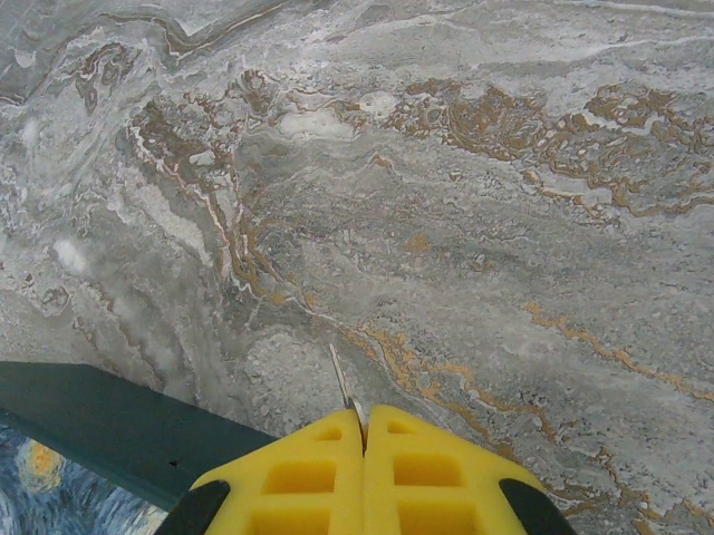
Q: How far is the surface at x=482, y=292 from where the picture was taken?
1. 15.0 centimeters
2. 8.4 centimeters
A: 1. 15.0 centimeters
Q: I'd like the distance from the camera to the surface at x=166, y=310.
1. 8.8 centimeters
2. 30.8 centimeters
3. 20.3 centimeters
4. 13.3 centimeters
A: 3. 20.3 centimeters
Q: Compute the depth of the surface at x=330, y=176 in camera coordinates.
1. 4.4 centimeters
2. 9.0 centimeters
3. 18.5 centimeters
A: 3. 18.5 centimeters
Q: How far does the camera sit from the key near x=339, y=377?
1. 9.4 centimeters
2. 27.1 centimeters
3. 46.1 centimeters
4. 16.0 centimeters
A: 4. 16.0 centimeters
Q: Quick check: how far is the surface at x=285, y=116 from the surface at x=478, y=489?
1. 18.2 centimeters
2. 26.8 centimeters
A: 1. 18.2 centimeters
